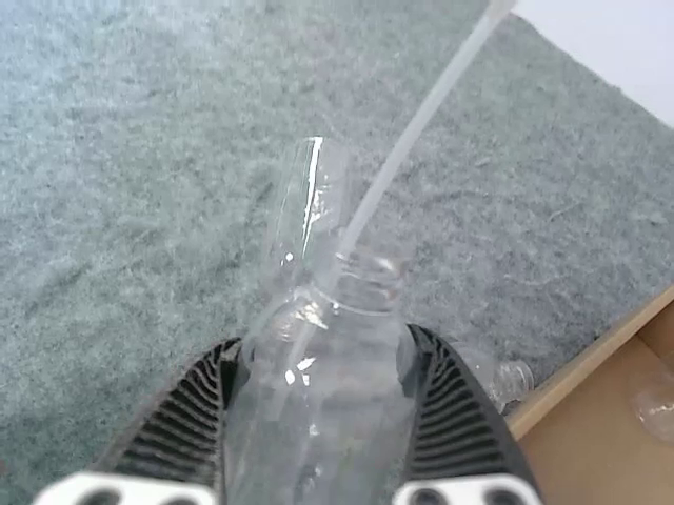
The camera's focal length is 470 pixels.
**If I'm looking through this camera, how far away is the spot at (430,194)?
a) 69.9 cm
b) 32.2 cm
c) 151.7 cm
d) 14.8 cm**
b) 32.2 cm

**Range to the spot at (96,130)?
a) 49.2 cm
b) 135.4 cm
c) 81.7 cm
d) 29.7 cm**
d) 29.7 cm

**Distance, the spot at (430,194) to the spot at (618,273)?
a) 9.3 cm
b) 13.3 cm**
b) 13.3 cm

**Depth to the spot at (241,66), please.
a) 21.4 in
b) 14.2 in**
b) 14.2 in

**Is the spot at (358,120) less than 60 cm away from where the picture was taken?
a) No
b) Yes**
b) Yes

